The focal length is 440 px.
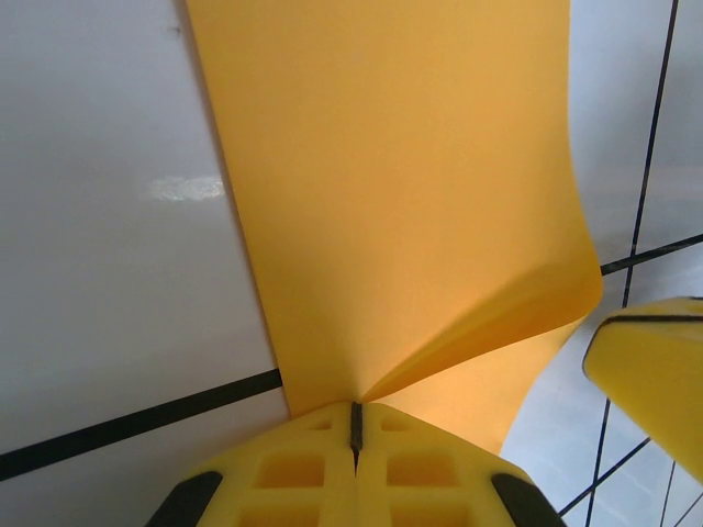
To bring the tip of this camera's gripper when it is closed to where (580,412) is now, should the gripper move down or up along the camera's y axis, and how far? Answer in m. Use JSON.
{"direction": "down", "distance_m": 0.021}

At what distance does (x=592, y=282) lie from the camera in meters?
0.145

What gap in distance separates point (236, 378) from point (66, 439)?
0.087ft

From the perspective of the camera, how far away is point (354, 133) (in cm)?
8.0

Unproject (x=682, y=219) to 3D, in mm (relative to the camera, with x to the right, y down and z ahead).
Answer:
(139, -20, 179)

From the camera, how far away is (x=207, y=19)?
62mm

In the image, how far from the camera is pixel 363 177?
0.274 feet

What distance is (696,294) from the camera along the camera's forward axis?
8.23 inches

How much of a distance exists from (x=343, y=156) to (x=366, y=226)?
0.015 meters

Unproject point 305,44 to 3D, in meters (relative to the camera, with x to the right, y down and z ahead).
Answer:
(-0.007, -0.036, 0.071)

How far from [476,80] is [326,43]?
0.039m

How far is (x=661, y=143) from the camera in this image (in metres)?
0.153

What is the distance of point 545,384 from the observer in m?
0.142

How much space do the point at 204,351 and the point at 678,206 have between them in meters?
0.190

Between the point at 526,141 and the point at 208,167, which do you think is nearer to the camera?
the point at 208,167

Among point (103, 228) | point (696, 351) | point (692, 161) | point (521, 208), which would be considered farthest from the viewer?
point (692, 161)

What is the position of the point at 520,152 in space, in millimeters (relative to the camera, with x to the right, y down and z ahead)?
(43, -29, 109)

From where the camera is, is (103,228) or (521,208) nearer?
(103,228)

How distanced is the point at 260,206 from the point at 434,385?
0.209 ft

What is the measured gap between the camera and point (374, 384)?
9.6 centimetres

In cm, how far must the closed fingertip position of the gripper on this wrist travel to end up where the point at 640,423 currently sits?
6.6

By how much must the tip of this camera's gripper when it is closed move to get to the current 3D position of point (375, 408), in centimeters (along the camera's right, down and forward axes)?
(0.4, -0.6, -0.8)

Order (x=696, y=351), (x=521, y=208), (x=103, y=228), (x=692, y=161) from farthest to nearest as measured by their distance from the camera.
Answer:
(x=692, y=161) > (x=521, y=208) > (x=696, y=351) > (x=103, y=228)

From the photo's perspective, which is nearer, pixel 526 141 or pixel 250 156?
pixel 250 156

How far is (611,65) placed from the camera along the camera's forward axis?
0.124m

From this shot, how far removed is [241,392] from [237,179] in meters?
0.038

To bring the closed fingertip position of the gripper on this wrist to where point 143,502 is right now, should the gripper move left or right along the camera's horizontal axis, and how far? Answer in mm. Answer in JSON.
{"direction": "left", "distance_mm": 36}
